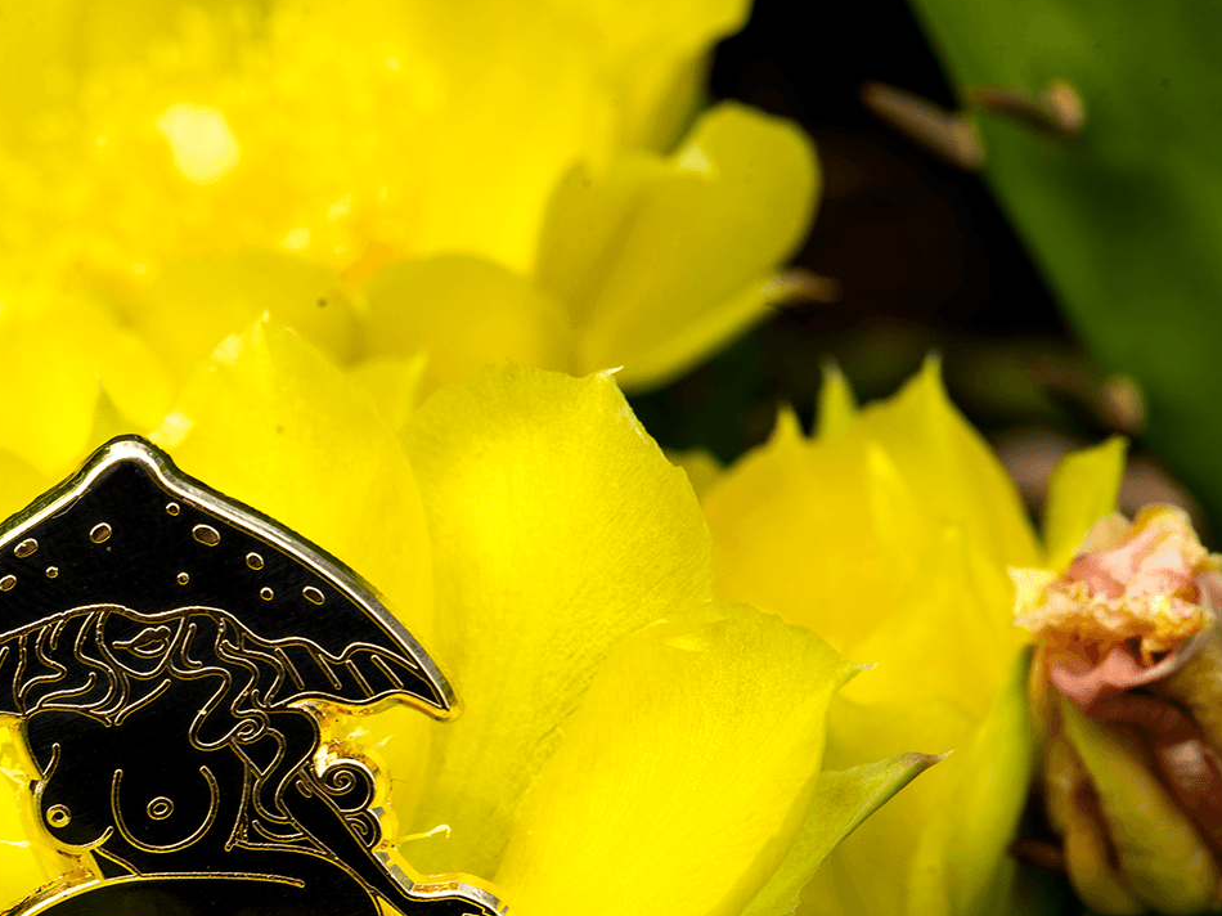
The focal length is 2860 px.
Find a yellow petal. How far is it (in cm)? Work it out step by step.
Location: (537, 577)
Edge pixels: (477, 874), (579, 382)
Size in the image = √((579 − 477)² + (874 − 382)²) = 502 px
Physical size ≈ 3.1 cm
Depth = focal length × physical size ÷ size in the image = 2860 × 3.1 ÷ 502 = 17.7 cm
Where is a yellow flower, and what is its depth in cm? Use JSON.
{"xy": [928, 682], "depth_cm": 18.4}
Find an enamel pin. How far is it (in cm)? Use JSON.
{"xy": [188, 778], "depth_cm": 16.9}
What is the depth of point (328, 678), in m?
0.17
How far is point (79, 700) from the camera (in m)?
0.17
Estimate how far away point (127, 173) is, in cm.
21.8
